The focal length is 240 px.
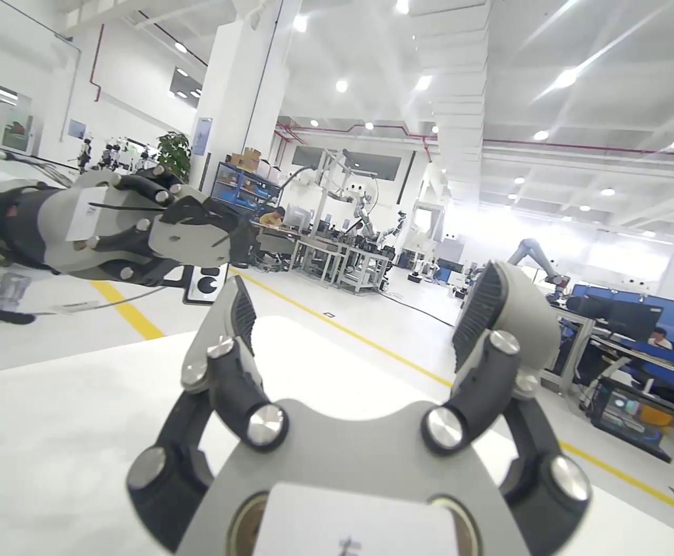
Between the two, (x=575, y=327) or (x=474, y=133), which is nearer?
(x=575, y=327)

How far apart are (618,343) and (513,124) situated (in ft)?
14.441

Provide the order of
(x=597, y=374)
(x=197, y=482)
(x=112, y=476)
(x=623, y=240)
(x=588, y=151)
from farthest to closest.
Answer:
1. (x=623, y=240)
2. (x=588, y=151)
3. (x=597, y=374)
4. (x=112, y=476)
5. (x=197, y=482)

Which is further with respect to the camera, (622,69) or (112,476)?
(622,69)

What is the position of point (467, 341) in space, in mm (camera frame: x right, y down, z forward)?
(39, 29, 83)

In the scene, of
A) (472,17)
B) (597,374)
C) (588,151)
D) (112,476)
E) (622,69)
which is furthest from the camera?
(588,151)

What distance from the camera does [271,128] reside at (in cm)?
487.8

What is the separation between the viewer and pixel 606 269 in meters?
5.481

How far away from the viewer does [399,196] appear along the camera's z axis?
6.507m

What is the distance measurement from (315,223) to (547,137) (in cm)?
499.0

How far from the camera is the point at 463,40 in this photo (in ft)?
10.645

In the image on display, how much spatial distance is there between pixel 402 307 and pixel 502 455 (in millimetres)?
3977

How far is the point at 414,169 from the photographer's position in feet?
21.291

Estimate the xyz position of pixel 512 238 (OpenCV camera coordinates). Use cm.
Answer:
(419.3, -59.4, 631.1)

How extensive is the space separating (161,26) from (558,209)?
10364 mm

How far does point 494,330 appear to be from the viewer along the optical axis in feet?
0.241

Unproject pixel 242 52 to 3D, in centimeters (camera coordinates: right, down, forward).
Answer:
(-207.3, -374.6, 424.4)

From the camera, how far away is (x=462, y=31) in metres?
3.168

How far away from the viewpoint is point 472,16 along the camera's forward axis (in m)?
2.990

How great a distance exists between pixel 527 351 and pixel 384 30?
536.8 cm

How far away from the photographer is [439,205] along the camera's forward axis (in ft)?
21.732

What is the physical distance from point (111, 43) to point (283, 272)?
6.474 metres

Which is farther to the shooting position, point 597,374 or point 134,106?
point 134,106
